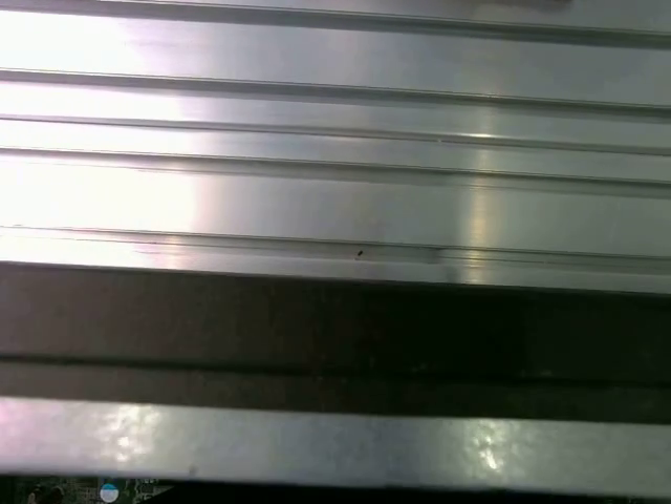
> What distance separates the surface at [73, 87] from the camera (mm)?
About 209 millimetres
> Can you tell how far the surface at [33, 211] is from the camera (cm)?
About 21.2 centimetres
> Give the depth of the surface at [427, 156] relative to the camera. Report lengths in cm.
About 21.5 centimetres
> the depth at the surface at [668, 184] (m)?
About 0.213 metres
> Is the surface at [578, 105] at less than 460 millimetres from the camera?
Yes
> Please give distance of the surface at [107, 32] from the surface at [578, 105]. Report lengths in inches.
About 9.6 inches
